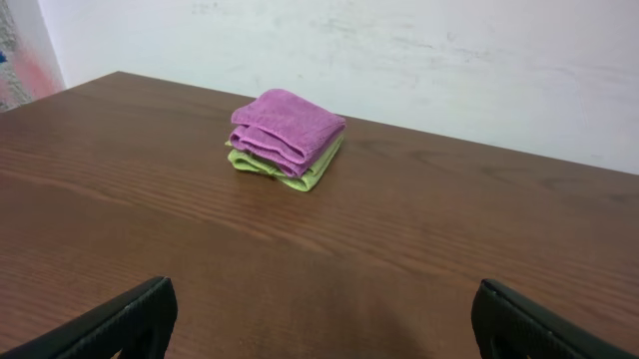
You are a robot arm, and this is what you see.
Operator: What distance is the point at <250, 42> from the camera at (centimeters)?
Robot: 62.3 cm
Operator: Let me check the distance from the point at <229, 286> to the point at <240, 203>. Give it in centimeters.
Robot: 11.3 cm
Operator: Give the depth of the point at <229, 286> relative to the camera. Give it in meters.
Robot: 0.280 m
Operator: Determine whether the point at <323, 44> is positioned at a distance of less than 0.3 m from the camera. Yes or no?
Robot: No
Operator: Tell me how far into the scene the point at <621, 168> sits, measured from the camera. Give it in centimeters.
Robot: 58.2 cm
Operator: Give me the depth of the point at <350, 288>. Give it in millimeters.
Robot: 293 mm
